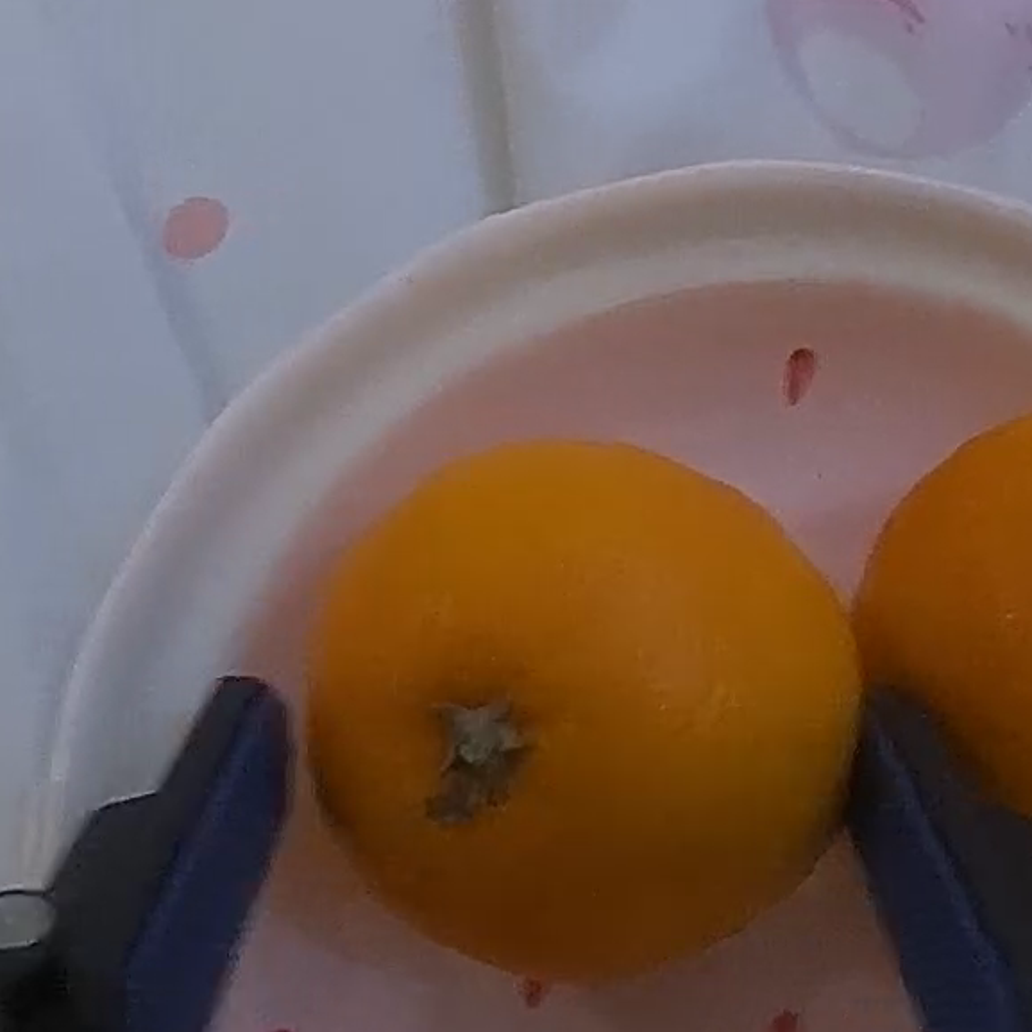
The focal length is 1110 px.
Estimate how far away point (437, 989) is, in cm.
13.7
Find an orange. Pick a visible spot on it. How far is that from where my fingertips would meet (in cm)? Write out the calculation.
Where the fingertips would meet: pixel (561, 715), depth ≈ 13.1 cm
Orange: pixel (580, 680), depth ≈ 9.7 cm
Ahead = object depth - fingertip depth = 9.7 - 13.1 = -3.4 cm
Right of the fingertips ≈ 0.2 cm
Down from the fingertips ≈ -1.2 cm
Straight-line distance = sqrt(ahead^2 + right^2 + down^2) = sqrt((-3.4)^2 + 0.2^2 + (-1.2)^2) = 3.6 cm
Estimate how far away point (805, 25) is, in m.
0.177
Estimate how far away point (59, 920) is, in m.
0.075
